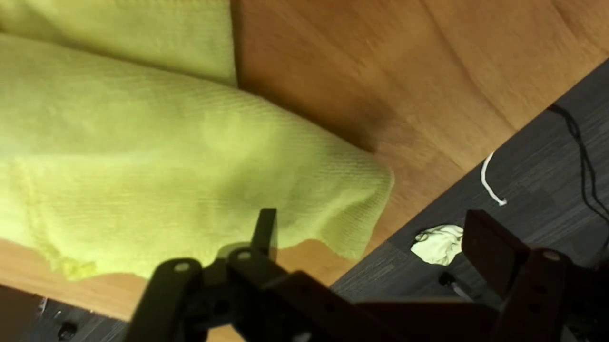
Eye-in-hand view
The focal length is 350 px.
Q1. Check whether the distance from the camera to the yellow cloth at (190, 142) exceeds 0.2 m. (Y/N)
A1. N

Q2. depth from camera for the surface at (503, 185)
(Unit: m) No need to be exact.
A2. ~1.41 m

Q3. From the camera, how far is the surface at (203, 245)? (Unit: m) No need to be exact.
A3. ~0.17 m

Q4. I'm checking: the surface at (531, 200) further than 2 m from the camera? (Y/N)
A4. N

Q5. i need the depth for the surface at (457, 33)
(Unit: m) No need to be exact.
A5. ~0.15 m

Q6. How far is the surface at (84, 280) from me, looking through this camera? (Unit: m) No need to be exact.
A6. ~0.22 m

Q7. How far from the surface at (84, 280) is the yellow cloth at (190, 142)? (Unit: m) No need to be exact.
A7. ~0.15 m

